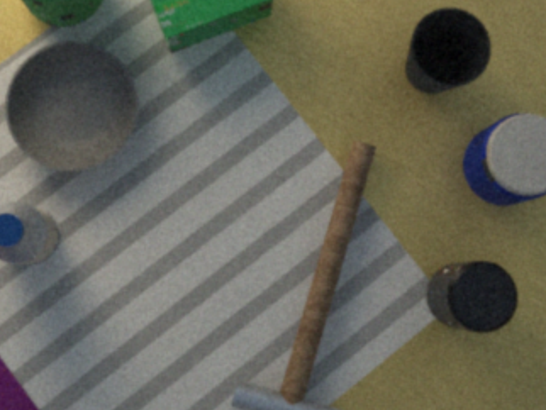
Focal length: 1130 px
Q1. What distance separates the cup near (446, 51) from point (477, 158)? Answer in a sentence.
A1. The estimated distance from point (477, 158) to the cup near (446, 51) is 14.1 cm.

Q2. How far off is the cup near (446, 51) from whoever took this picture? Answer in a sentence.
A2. From where the picture was taken, the cup near (446, 51) is about 118.4 cm away.

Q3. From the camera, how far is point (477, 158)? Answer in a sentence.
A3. The estimated depth of point (477, 158) from the camera is 110.6 cm.

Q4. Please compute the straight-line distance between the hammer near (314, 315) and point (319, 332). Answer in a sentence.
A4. The direct distance between the hammer near (314, 315) and point (319, 332) works out to 1.8 cm.

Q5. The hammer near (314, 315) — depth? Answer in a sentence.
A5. The picture puts the hammer near (314, 315) at a depth of 113.8 cm.

